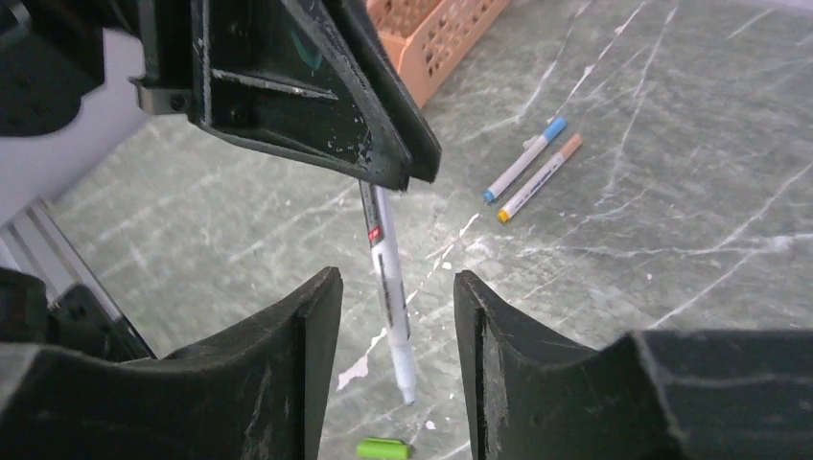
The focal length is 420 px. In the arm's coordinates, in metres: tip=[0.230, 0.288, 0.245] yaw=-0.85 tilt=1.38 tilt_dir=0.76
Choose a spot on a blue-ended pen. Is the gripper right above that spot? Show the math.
Blue-ended pen: pixel (554, 128)
Spot straight below the gripper: (410, 297)
Offset right in the image ≈ 0.106 m
Offset up in the image ≈ 0.249 m
Image right, in the arm's axes = (cos(yaw), sin(yaw)) = (cos(-0.85), sin(-0.85)) = (0.660, -0.751)
Image up, in the arm's axes = (-sin(yaw), cos(yaw)) = (0.751, 0.660)
Move = offset right * image right + offset up * image up = 0.106 * (0.660, -0.751) + 0.249 * (0.751, 0.660) = (0.257, 0.085) m
New position = tip + move = (0.230, 0.288) + (0.257, 0.085) = (0.487, 0.373) m
Length of the move = sqrt(0.257^2 + 0.085^2) = 0.271 m
Lined up (within 0.02 m)? 0.271 >= 0.02, so no
